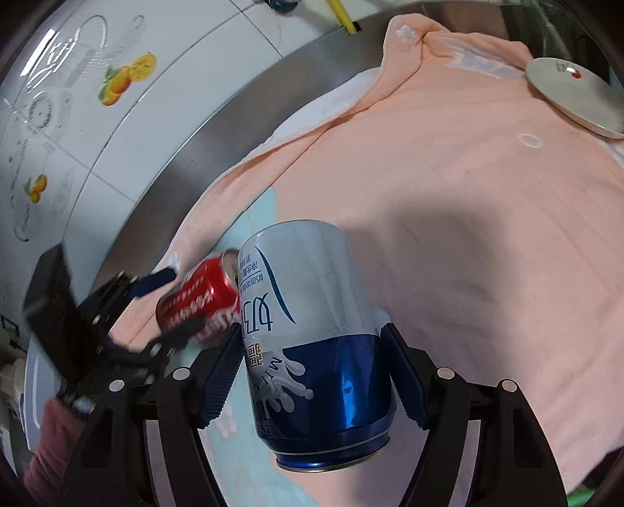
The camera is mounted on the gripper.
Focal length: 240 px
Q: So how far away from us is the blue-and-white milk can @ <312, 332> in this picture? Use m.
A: 0.092 m
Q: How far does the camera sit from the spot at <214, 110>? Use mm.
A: 273 mm
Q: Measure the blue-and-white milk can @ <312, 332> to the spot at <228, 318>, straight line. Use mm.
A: 115 mm
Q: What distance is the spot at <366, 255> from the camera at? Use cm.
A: 17.9 cm
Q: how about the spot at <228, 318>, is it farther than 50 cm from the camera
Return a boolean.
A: false
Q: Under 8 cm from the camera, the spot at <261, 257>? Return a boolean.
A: false
